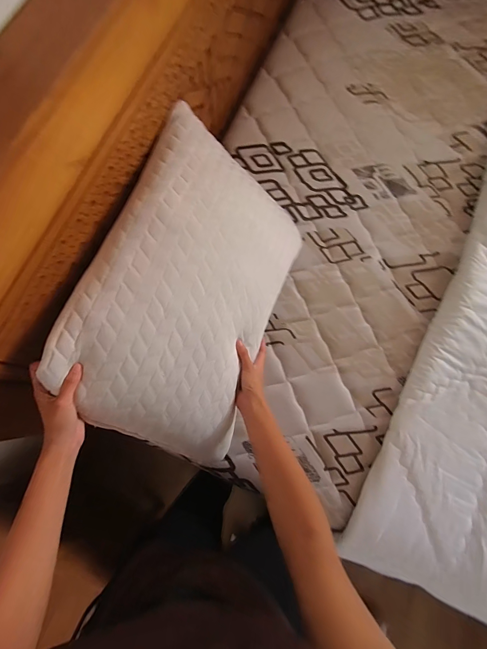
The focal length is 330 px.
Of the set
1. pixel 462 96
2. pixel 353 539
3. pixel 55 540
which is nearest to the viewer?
pixel 55 540

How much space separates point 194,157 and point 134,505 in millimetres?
1142

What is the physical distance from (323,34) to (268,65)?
0.180 m

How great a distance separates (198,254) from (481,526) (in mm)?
704

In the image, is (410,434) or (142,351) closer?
(142,351)

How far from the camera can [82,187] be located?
0.432 metres

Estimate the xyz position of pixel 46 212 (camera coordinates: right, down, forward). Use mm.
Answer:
(-234, -134, 391)

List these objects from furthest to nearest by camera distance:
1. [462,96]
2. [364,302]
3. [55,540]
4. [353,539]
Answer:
1. [462,96]
2. [364,302]
3. [353,539]
4. [55,540]

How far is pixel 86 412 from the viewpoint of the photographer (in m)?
0.448

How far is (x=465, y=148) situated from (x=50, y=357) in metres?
1.060

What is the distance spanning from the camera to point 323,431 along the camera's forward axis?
0.668 m

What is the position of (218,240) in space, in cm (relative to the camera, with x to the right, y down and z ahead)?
(-3.9, -13.1, 51.2)

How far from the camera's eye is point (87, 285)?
44.9 cm

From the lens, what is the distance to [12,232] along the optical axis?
14.15 inches

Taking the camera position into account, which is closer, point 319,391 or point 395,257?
point 319,391

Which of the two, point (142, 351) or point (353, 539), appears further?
point (353, 539)

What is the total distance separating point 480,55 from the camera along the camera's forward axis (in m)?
0.936

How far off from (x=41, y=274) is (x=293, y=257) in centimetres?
45.8

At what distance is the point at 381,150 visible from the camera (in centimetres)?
83.7

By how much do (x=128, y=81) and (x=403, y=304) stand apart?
65.3 centimetres

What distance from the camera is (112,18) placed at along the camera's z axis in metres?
0.364

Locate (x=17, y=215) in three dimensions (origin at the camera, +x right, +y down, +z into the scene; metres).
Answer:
(-0.246, -0.119, 0.357)

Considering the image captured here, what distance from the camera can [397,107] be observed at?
2.867ft
